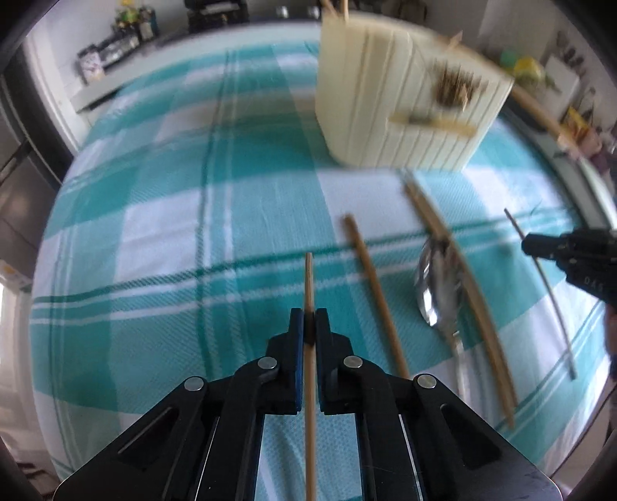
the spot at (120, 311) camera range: 13 cm
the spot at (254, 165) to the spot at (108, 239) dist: 15 cm
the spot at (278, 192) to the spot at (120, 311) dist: 16 cm
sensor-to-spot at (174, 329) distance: 13 cm
